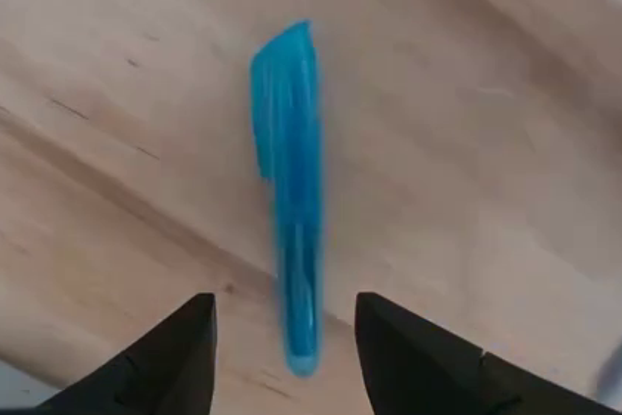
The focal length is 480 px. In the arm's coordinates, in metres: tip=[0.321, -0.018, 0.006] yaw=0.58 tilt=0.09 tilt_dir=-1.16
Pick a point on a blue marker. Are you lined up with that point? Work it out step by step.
Blue marker: at (291, 186)
Where the gripper would land: (286, 285)
Offset right in the picture ≈ 0.000 m
Offset up in the picture ≈ 0.027 m
Picture right, in the arm's axes = (cos(yaw), sin(yaw)) = (cos(0.58), sin(0.58)) = (0.836, 0.548)
Picture up, in the arm's axes = (-sin(yaw), cos(yaw)) = (-0.548, 0.836)
Move = offset right × picture right + offset up × picture up = 0.000 × (0.836, 0.548) + 0.027 × (-0.548, 0.836) = (-0.015, 0.023) m
Target = tip + move = (0.321, -0.018) + (-0.015, 0.023) = (0.306, 0.005) m
Distance to move = √((-0.015)² + 0.023²) = 0.027 m
Lined up (within 0.02 m)? 0.027 ≥ 0.02, so no
